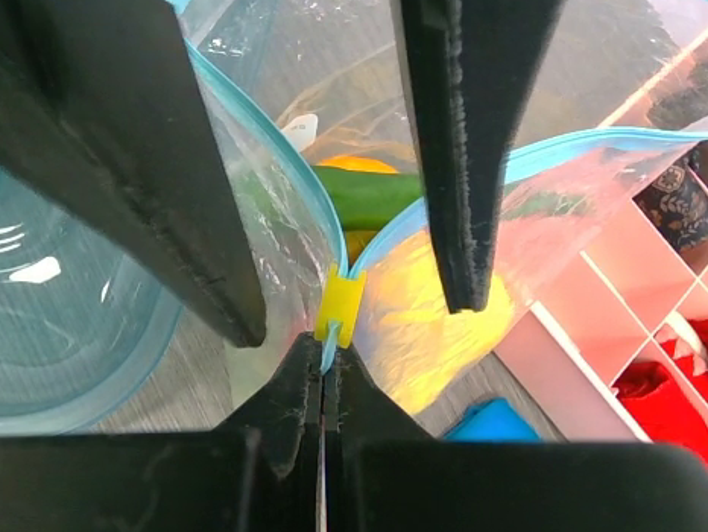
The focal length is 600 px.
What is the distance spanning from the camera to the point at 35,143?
6.8 centimetres

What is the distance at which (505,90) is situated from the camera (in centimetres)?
7.3

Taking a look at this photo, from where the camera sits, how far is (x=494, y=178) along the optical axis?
8.6 cm

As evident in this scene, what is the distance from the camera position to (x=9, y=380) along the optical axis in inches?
12.12

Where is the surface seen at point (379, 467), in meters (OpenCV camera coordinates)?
(0.001, 0.012, 0.035)

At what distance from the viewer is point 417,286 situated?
0.548 feet

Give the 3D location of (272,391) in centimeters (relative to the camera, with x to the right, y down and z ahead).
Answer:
(-1.4, 2.2, 10.4)

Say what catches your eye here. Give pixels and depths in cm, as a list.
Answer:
- yellow slider (338,307): 12.7 cm

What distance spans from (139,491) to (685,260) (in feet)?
1.423

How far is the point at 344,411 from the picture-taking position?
94 mm

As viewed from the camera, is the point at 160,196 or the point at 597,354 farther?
the point at 597,354

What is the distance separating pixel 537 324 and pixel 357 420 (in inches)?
10.15

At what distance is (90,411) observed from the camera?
24.6cm

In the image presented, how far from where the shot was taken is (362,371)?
4.58 inches

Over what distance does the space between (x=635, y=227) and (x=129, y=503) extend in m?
0.414

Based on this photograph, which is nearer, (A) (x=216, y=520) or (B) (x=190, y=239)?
(A) (x=216, y=520)

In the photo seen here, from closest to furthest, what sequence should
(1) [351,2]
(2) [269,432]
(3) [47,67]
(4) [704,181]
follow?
(3) [47,67], (2) [269,432], (1) [351,2], (4) [704,181]

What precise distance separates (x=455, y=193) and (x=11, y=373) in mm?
306
